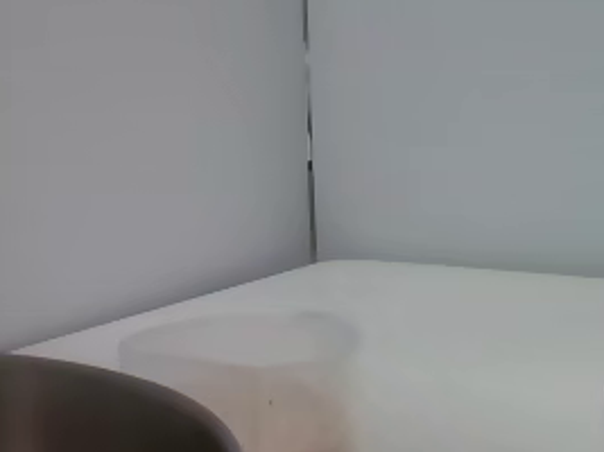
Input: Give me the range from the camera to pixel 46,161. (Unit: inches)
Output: 29.7 inches
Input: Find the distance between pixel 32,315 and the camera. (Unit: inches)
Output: 29.7 inches
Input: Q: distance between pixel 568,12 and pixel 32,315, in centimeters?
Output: 37.7 centimeters
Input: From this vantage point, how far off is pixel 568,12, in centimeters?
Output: 86.4 centimeters
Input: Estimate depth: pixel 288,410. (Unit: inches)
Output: 14.9 inches
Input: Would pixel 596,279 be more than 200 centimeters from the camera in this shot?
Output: no
